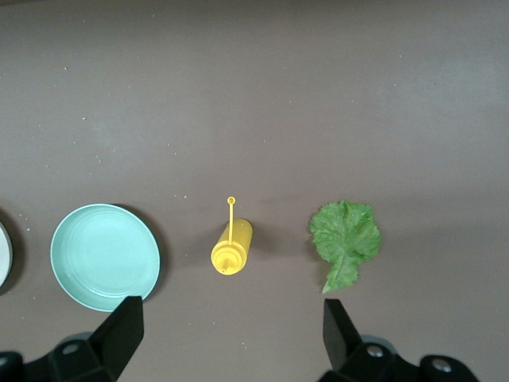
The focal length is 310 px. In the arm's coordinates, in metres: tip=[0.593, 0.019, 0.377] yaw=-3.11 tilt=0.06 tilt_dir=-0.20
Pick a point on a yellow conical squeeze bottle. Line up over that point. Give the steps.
Yellow conical squeeze bottle: at (228, 256)
Going straight down, the gripper lands at: (261, 204)
Gap right in the picture ≈ -0.037 m
Gap up in the picture ≈ -0.047 m
Picture right, in the arm's axes = (cos(yaw), sin(yaw)) = (cos(-3.11), sin(-3.11)) = (-1.000, -0.032)
Picture up, in the arm's axes = (-sin(yaw), cos(yaw)) = (0.032, -1.000)
Move = gap right × picture right + gap up × picture up = -0.037 × (-1.000, -0.032) + (-0.047) × (0.032, -1.000) = (0.035, 0.048) m
New position = tip + move = (0.593, 0.019) + (0.035, 0.048) = (0.628, 0.067) m
Length of the move = √(0.035² + 0.048²) = 0.059 m
Lined up to begin with (within 0.02 m)? 0.059 ≥ 0.02, so no
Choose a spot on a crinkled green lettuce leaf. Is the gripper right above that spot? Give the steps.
Crinkled green lettuce leaf: at (345, 232)
Going straight down, the gripper lands at: (261, 204)
Gap right in the picture ≈ 0.144 m
Gap up in the picture ≈ -0.051 m
Picture right, in the arm's axes = (cos(yaw), sin(yaw)) = (cos(-3.11), sin(-3.11)) = (-1.000, -0.032)
Picture up, in the arm's axes = (-sin(yaw), cos(yaw)) = (0.032, -1.000)
Move = gap right × picture right + gap up × picture up = 0.144 × (-1.000, -0.032) + (-0.051) × (0.032, -1.000) = (-0.146, 0.046) m
New position = tip + move = (0.593, 0.019) + (-0.146, 0.046) = (0.447, 0.065) m
Length of the move = √((-0.146)² + 0.046²) = 0.153 m
Lined up (within 0.02 m)? 0.153 ≥ 0.02, so no
